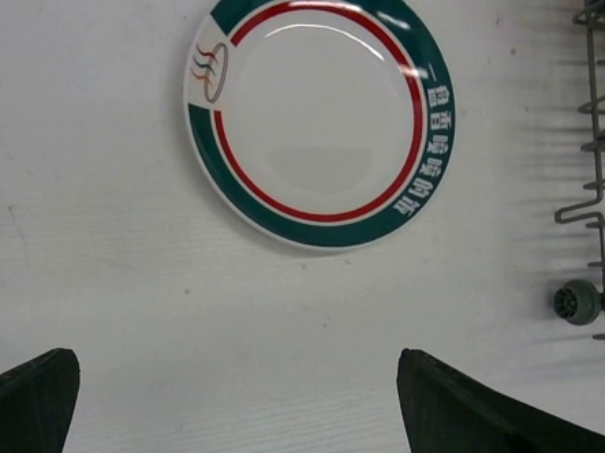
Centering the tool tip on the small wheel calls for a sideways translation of 24.9 centimeters right.
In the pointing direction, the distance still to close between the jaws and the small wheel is 17.3 centimeters.
